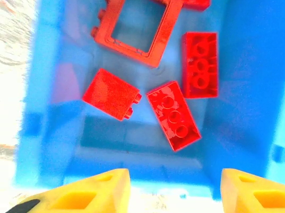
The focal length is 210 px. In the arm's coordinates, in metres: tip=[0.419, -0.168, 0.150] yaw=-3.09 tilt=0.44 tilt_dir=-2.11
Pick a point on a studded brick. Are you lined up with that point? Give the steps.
Studded brick: pixel (173, 114)
Spot straight below the gripper: (143, 125)
Offset right in the picture ≈ 0.028 m
Offset up in the picture ≈ 0.014 m
Picture right, in the arm's axes = (cos(yaw), sin(yaw)) = (cos(-3.09), sin(-3.09)) = (-0.999, -0.052)
Picture up, in the arm's axes = (-sin(yaw), cos(yaw)) = (0.052, -0.999)
Move = offset right · picture right + offset up · picture up = 0.028 · (-0.999, -0.052) + 0.014 · (0.052, -0.999) = (-0.027, -0.015) m
New position = tip + move = (0.419, -0.168) + (-0.027, -0.015) = (0.392, -0.183) m
Length of the move = √((-0.027)² + (-0.015)²) = 0.031 m
Lined up (within 0.02 m)? 0.031 ≥ 0.02, so no
